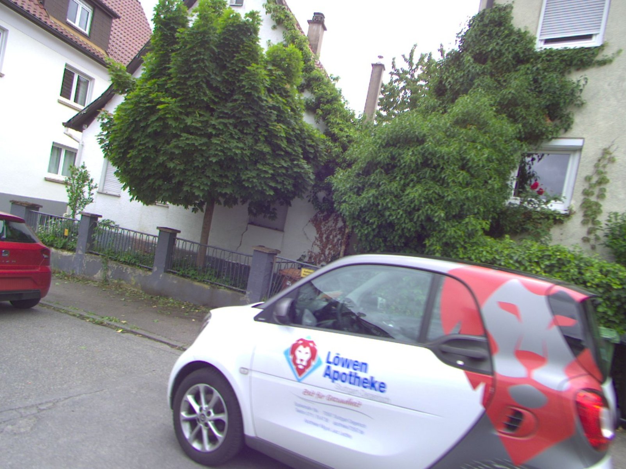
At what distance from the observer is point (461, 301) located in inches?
79.1

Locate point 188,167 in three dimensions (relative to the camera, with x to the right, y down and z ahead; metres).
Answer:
(-2.06, -1.06, 6.39)

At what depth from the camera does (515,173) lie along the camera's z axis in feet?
19.1

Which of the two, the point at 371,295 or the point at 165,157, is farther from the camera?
the point at 165,157

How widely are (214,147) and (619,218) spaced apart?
19.5 ft

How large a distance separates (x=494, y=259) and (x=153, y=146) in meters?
5.46

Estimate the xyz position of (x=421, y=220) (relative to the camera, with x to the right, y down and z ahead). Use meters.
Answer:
(1.41, -0.18, 5.04)

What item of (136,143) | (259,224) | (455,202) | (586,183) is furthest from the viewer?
(259,224)

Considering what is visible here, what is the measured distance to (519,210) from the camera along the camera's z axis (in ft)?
18.5

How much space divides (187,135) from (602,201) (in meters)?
6.34

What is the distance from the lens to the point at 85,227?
8622 mm

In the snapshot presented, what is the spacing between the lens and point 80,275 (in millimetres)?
8581

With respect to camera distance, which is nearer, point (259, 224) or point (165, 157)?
point (165, 157)

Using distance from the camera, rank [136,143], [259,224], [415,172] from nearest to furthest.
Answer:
[415,172], [136,143], [259,224]

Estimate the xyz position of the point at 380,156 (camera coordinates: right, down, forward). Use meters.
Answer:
(0.93, -1.04, 5.40)

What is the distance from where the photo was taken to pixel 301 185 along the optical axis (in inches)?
285

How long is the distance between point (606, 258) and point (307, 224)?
554cm

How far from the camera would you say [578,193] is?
5.77 m

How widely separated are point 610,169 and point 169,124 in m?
6.58

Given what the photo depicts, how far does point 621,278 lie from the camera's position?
13.9ft

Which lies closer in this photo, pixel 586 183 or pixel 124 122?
pixel 586 183

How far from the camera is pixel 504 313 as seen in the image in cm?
190

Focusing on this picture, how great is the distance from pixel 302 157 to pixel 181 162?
208cm
